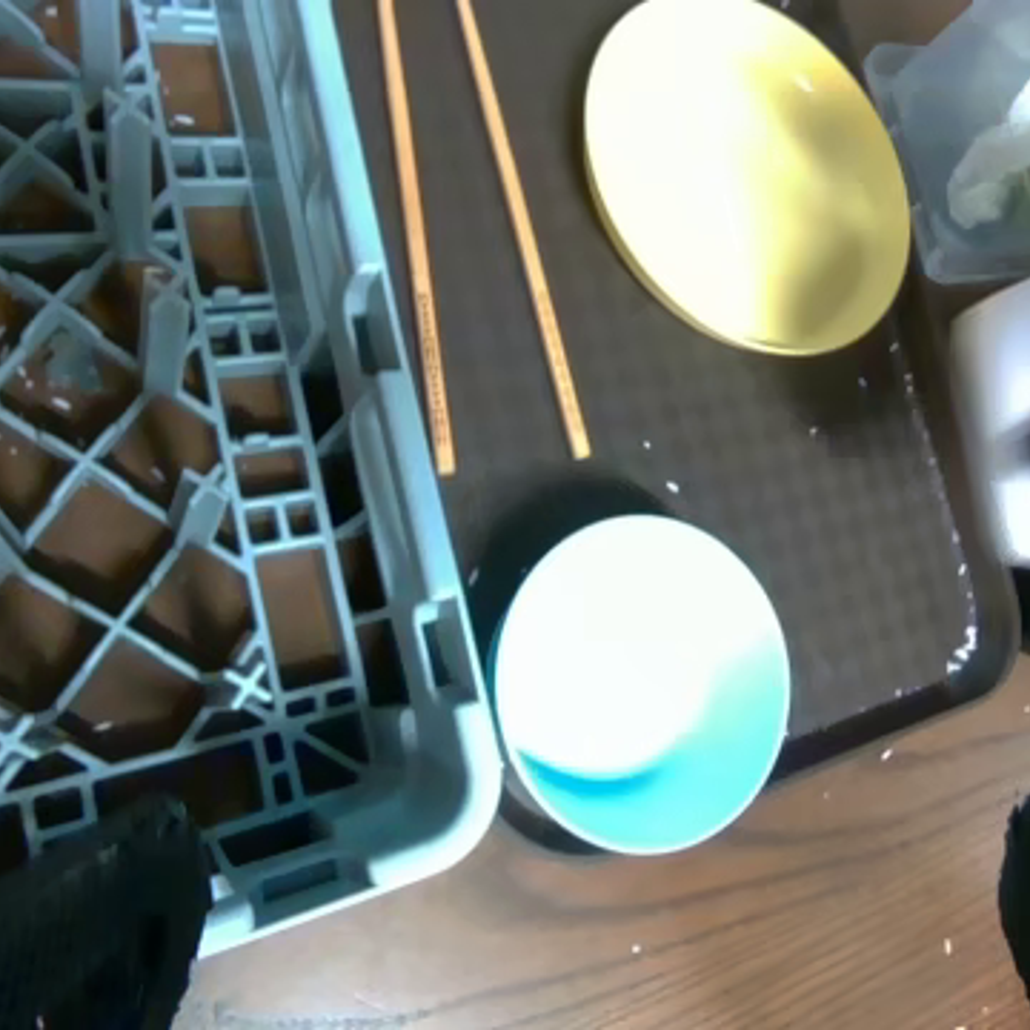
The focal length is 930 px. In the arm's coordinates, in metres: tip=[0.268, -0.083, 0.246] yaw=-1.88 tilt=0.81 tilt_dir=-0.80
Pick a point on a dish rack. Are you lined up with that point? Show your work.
Dish rack: at (64, 585)
Where the gripper would land if lowered vertically: (263, 773)
Error right in the image ~ -0.065 m
Error up in the image ~ 0.059 m
Image right, in the arm's axes = (cos(yaw), sin(yaw)) = (cos(-1.88), sin(-1.88)) = (-0.304, -0.953)
Image up, in the arm's axes = (-sin(yaw), cos(yaw)) = (0.953, -0.304)
Move = error right * image right + error up * image up = -0.065 * (-0.304, -0.953) + 0.059 * (0.953, -0.304) = (0.076, 0.044) m
Goal = tip + move = (0.268, -0.083) + (0.076, 0.044) = (0.344, -0.039) m
Distance to move = sqrt(0.076**2 + 0.044**2) = 0.088 m
Lined up (within 0.02 m)? 0.088 >= 0.02, so no
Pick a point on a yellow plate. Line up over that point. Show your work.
Yellow plate: at (745, 170)
Where the gripper would land if lowered vertically: (263, 773)
Error right in the image ~ 0.202 m
Error up in the image ~ 0.285 m
Image right, in the arm's axes = (cos(yaw), sin(yaw)) = (cos(-1.88), sin(-1.88)) = (-0.304, -0.953)
Image up, in the arm's axes = (-sin(yaw), cos(yaw)) = (0.953, -0.304)
Move = error right * image right + error up * image up = 0.202 * (-0.304, -0.953) + 0.285 * (0.953, -0.304) = (0.210, -0.279) m
Goal = tip + move = (0.268, -0.083) + (0.210, -0.279) = (0.478, -0.362) m
Distance to move = sqrt(0.210**2 + (-0.279)**2) = 0.349 m
Already lined up (within 0.02 m)? 0.349 >= 0.02, so no
